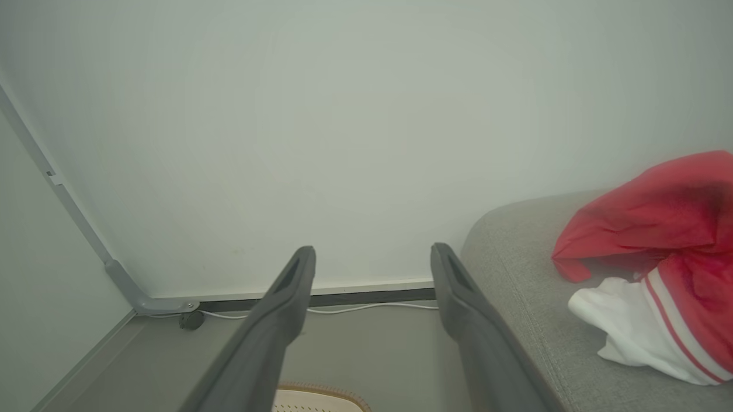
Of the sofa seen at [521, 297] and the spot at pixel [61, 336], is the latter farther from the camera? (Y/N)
Y
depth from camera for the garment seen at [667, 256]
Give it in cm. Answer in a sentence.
From where the picture was taken, the garment seen at [667, 256] is about 22.9 centimeters away.
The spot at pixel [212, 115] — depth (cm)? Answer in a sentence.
From the viewpoint of this photo, the spot at pixel [212, 115] is 58.3 centimeters away.
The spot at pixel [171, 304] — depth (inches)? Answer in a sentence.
Seen from the camera, the spot at pixel [171, 304] lies at a depth of 32.0 inches.
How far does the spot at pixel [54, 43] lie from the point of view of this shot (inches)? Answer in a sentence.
The spot at pixel [54, 43] is at a depth of 21.0 inches.
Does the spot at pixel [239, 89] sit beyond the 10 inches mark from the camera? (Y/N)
Y
